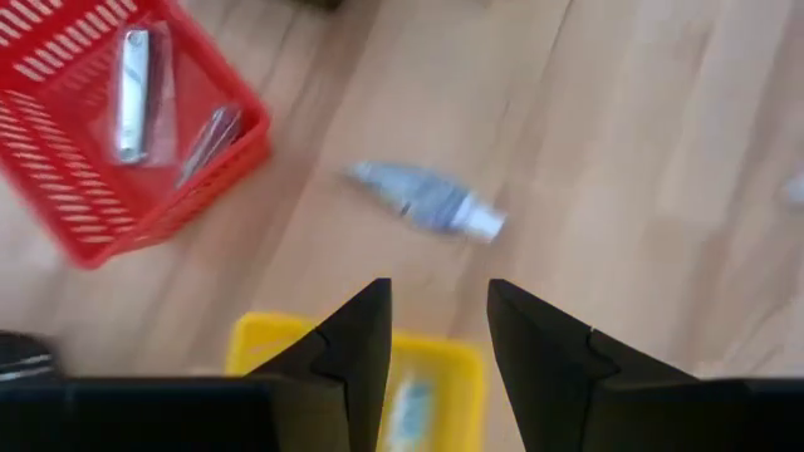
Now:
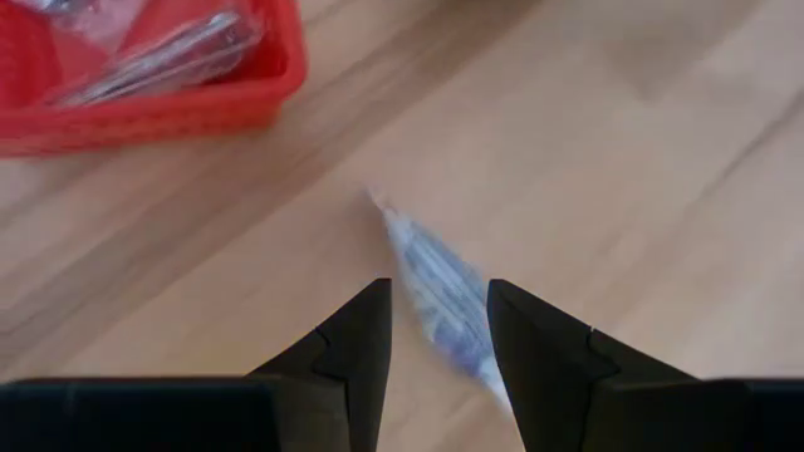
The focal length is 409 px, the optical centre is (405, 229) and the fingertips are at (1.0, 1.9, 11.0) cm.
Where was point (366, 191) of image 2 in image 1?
[345, 166]
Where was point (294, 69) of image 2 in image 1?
[263, 117]
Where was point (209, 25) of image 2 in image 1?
[213, 120]
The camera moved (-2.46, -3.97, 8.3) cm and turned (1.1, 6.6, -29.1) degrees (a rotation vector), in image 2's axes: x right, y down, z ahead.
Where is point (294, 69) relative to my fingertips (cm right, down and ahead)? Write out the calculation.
In image 1: (263, 117)
Lens distortion: small
Corrected for the turn = (263, 117) rotated by (-1.1, -6.6, 29.1) degrees = (285, 53)
Disparity in y = 53 - 69 = -16 px
Pixels from centre = 53 - 229 = -176 px
Depth = (focal length · move down - pixels from centre · move ahead) / disparity = (409 · (-3.97) - (-176) · 8.3) / (-16) = (-1623.73 - (-1460.8)) / (-16) = -162.93 / (-16) = 10.2 cm
Right of the camera = (x - centre x) · depth / focal length = (294 - 405) · 10.2 / 409 = -2.8 cm
Down from the camera = (y - centre y) · depth / focal length = (69 - 229) · 10.2 / 409 = -4.0 cm
Offset = (right, down, depth) - fingertips = (-2.8, -4.0, 10.2) - (1.0, 1.9, 11.0) = (-3.8, -5.9, -0.8) cm
Is that point where the fingertips would close? no
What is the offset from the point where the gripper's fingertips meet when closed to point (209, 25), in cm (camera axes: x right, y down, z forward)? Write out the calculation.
In image 1: (213, 120)
Lens distortion: small
Corrected for the turn = (213, 120) rotated by (-1.1, -6.6, 29.1) degrees = (237, 27)
Disparity in x = 237 - 209 = 28 px
Pixels from centre = 237 - 405 = -168 px
Depth = (focal length · move right - pixels from centre · move ahead) / disparity = (409 · (-2.46) - (-168) · 8.3) / 28 = (-1006.14 - (-1394.4)) / 28 = 388.26 / 28 = 13.9 cm
Right of the camera = (x - centre x) · depth / focal length = (209 - 405) · 13.9 / 409 = -6.7 cm
Down from the camera = (y - centre y) · depth / focal length = (25 - 229) · 13.9 / 409 = -6.9 cm
Offset = (right, down, depth) - fingertips = (-6.7, -6.9, 13.9) - (1.0, 1.9, 11.0) = (-7.7, -8.8, 2.9) cm
Is that point where the fingertips would close? no
